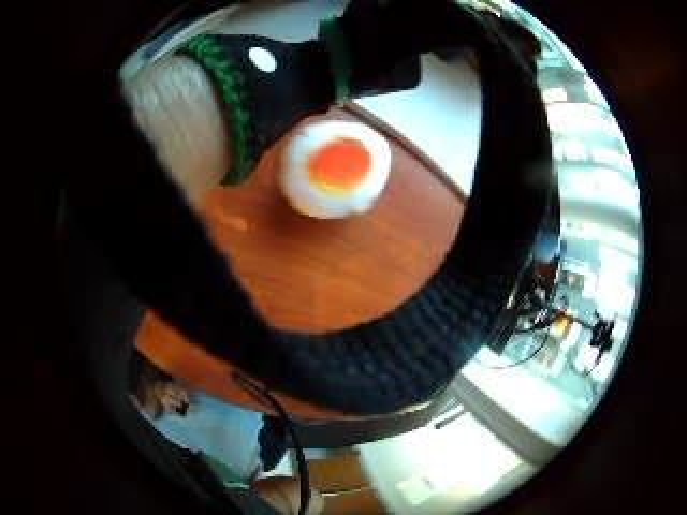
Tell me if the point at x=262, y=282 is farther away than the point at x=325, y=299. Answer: no
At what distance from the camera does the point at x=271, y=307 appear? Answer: 7.9 in
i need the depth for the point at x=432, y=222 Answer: 10.6 in
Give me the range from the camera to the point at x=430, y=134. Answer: 8.6 in
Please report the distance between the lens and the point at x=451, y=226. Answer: 11.3 in
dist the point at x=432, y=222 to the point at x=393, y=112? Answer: 7.6 in
